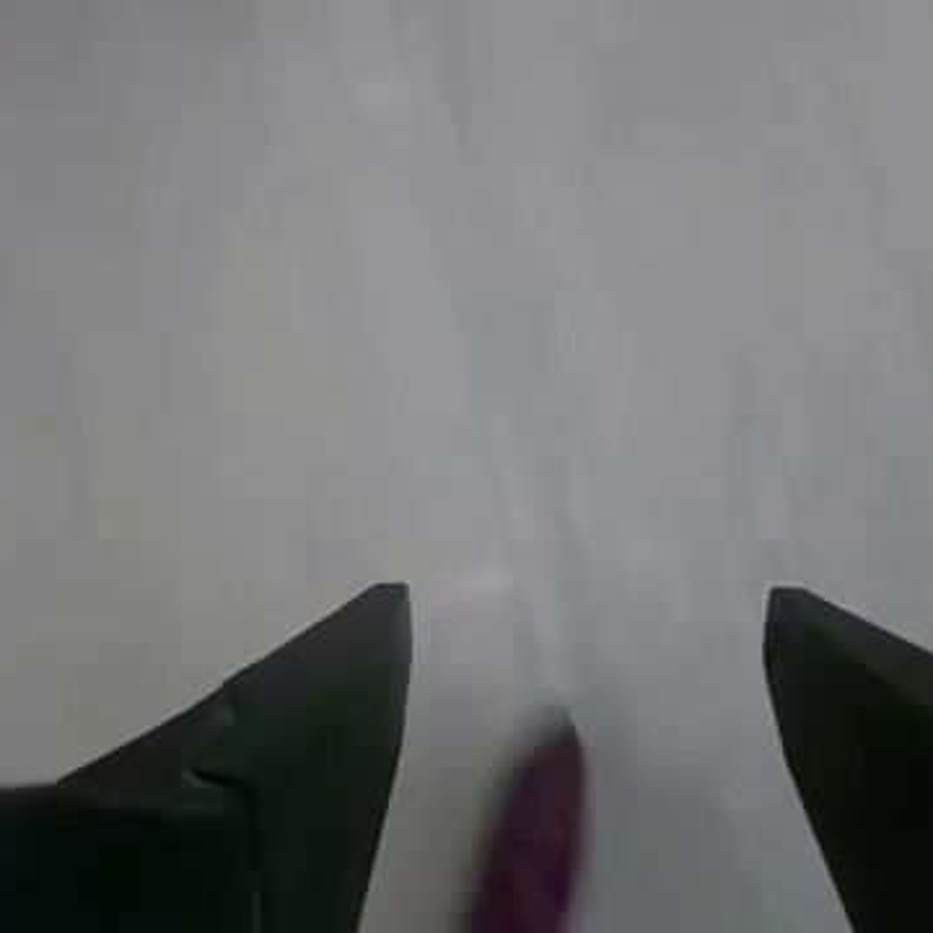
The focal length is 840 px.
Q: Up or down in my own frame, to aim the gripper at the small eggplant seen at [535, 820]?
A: down
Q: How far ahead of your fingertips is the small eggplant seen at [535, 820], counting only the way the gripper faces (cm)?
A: ~1.8 cm
